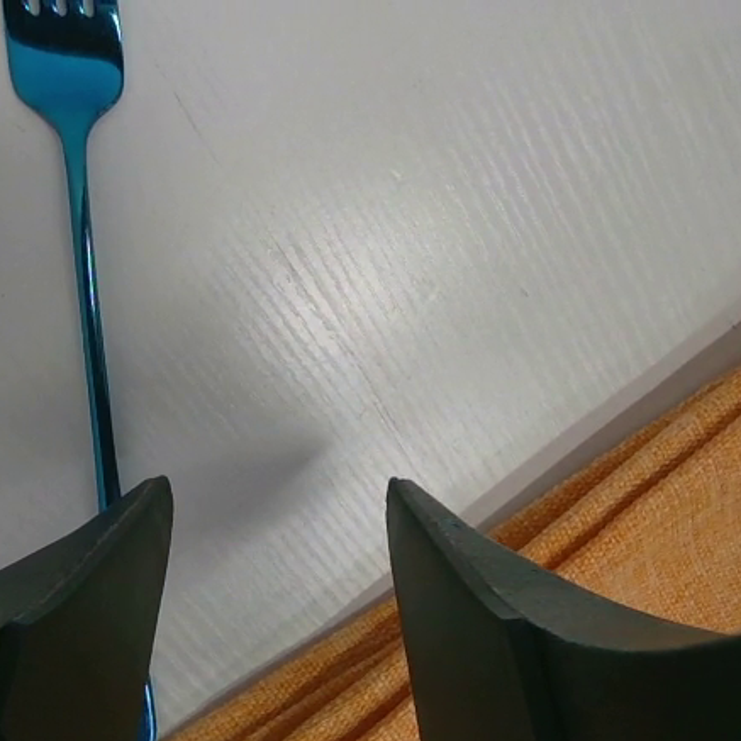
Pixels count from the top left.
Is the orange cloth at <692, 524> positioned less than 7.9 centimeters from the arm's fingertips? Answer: no
